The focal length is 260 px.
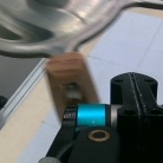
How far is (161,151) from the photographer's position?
8.3 cm

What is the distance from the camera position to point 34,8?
0.455 ft

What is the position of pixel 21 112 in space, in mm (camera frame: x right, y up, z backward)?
(-133, -71, -593)

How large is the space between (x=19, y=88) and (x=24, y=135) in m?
0.951

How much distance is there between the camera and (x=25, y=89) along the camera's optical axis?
1459mm

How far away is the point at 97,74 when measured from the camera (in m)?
0.602

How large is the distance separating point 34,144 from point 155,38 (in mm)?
385

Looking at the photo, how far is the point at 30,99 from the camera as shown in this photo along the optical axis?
0.610 meters

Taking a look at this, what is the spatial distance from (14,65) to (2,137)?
3.513 feet

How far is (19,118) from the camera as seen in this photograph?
58.2cm

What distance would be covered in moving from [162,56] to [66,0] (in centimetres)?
50.7

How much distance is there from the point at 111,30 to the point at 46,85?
0.230 meters

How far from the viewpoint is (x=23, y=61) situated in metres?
1.594

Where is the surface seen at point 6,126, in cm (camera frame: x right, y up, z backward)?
(-16.3, -10.0, -58.1)

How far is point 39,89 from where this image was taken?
0.624 m

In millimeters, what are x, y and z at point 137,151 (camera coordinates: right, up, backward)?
(19, -24, -85)

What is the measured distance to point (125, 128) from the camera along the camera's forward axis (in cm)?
8.3
